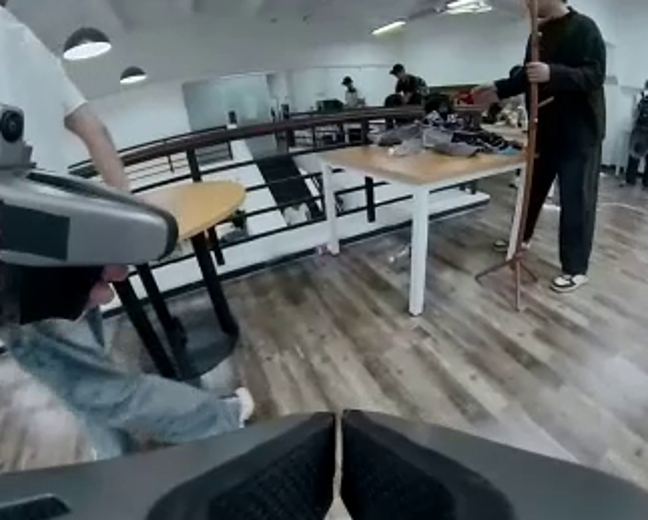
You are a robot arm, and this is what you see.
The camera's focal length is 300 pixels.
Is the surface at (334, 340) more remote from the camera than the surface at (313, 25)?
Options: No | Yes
No
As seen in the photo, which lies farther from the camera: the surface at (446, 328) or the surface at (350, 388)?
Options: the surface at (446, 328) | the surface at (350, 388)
the surface at (446, 328)
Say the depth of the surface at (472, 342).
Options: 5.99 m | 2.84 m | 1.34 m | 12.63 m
1.34 m
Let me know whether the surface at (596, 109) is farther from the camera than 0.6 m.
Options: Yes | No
Yes
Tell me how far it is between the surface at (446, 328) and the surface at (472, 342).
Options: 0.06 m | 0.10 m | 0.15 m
0.15 m
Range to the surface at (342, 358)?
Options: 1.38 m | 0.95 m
1.38 m
